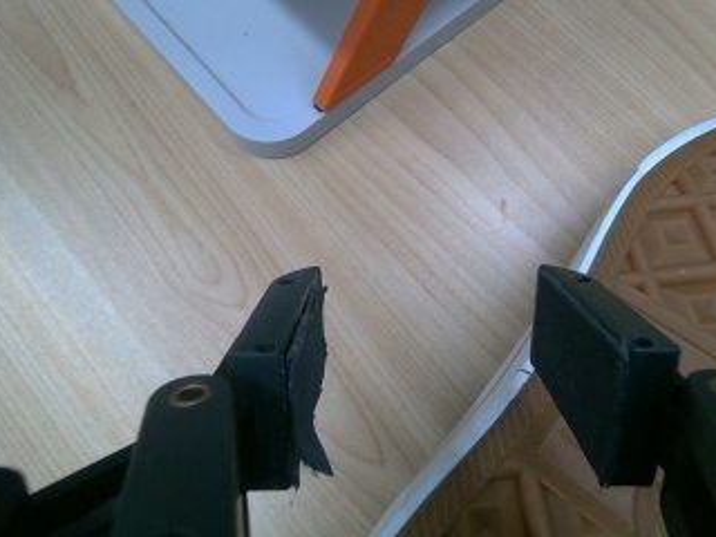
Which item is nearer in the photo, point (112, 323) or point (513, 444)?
point (513, 444)

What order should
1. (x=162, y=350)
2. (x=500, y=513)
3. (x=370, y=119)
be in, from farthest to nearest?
1. (x=370, y=119)
2. (x=162, y=350)
3. (x=500, y=513)

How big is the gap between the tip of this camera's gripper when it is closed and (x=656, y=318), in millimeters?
64

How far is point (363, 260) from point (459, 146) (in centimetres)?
6.3

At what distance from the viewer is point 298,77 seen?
7.65 inches

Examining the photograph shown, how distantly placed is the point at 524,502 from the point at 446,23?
7.16 inches

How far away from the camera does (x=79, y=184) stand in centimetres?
19.7

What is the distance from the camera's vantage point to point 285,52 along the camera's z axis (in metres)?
0.198

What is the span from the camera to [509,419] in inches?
4.39

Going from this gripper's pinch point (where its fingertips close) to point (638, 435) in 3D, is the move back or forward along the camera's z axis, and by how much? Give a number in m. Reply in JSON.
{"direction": "back", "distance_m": 0.043}

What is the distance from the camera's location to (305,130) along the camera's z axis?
189 mm

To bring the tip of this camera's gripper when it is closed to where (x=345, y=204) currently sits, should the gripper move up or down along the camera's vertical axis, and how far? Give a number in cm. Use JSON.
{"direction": "up", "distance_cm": 3.2}

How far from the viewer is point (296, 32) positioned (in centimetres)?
20.0

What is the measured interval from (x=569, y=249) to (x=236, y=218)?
13.1cm

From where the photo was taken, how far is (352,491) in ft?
0.550

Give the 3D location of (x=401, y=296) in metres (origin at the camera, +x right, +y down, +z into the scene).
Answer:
(0.017, 0.011, 0.184)

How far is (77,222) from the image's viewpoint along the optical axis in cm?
19.3

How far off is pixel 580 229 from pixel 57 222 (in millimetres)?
205

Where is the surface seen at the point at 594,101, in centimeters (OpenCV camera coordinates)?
(10.2, -7.2, 20.3)

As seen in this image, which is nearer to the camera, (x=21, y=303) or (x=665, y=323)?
(x=665, y=323)

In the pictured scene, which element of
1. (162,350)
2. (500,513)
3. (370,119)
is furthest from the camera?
(370,119)

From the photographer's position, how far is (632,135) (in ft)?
0.652

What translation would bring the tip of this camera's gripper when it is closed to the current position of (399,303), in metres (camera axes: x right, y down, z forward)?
(0.000, 0.007, 0.072)

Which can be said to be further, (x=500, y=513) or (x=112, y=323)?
(x=112, y=323)

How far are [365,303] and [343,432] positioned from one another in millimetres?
47

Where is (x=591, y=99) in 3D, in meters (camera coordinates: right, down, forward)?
(0.101, -0.073, 0.203)
